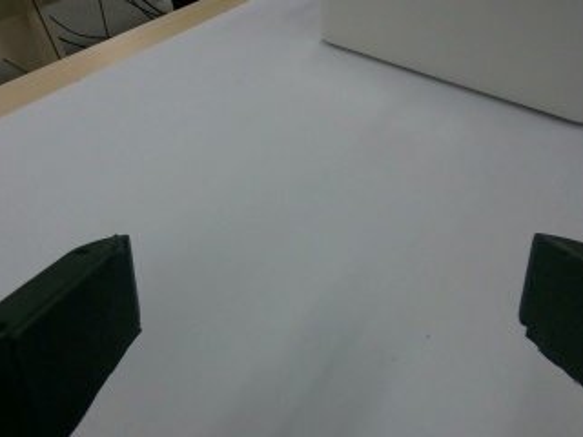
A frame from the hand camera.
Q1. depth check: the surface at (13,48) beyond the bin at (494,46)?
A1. Yep.

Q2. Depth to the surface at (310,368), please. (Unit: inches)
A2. I'd estimate 7.2 in.

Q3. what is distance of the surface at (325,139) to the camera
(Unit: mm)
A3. I'd say 301 mm.

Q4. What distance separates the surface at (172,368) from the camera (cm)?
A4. About 18.2 cm.

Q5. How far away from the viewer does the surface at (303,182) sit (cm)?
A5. Maybe 26.8 cm.

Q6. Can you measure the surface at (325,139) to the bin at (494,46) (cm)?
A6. Around 15.0 cm, point to point.

